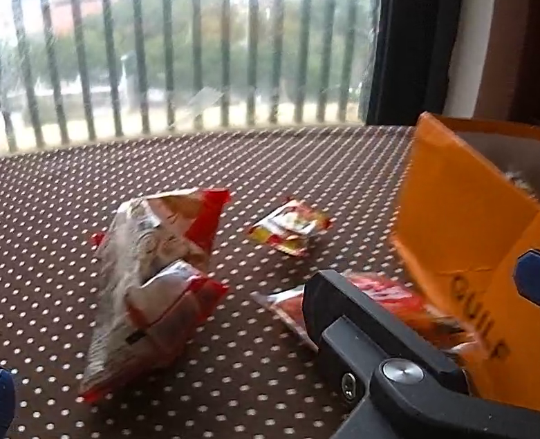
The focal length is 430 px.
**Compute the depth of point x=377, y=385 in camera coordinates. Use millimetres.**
Roughly 78 millimetres from the viewpoint.

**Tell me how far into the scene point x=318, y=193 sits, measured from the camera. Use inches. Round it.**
Looks like 15 inches.

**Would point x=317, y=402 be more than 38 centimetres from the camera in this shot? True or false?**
false

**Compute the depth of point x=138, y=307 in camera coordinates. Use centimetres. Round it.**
Its depth is about 19 centimetres.

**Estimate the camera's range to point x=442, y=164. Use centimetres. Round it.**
26 centimetres from the camera.

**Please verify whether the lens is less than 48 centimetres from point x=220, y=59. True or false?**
false

